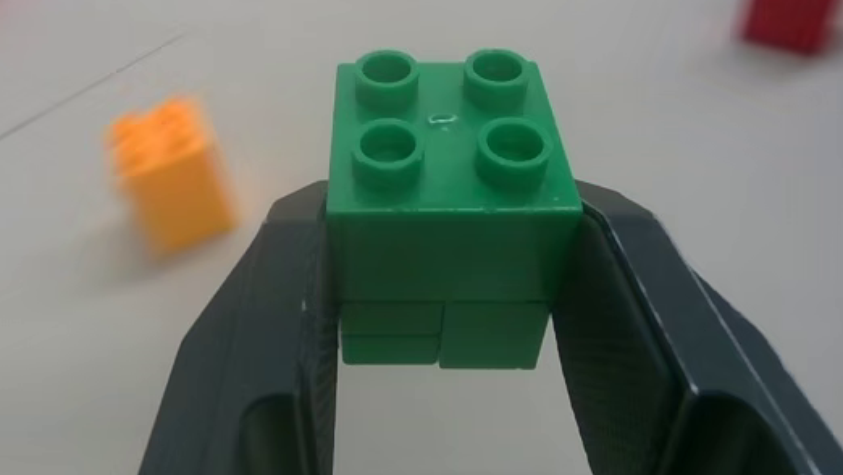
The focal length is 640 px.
the green brick at (451, 199) physical width: 3.0 centimetres.
the green brick at (451, 199) distance from viewpoint: 7.5 centimetres.
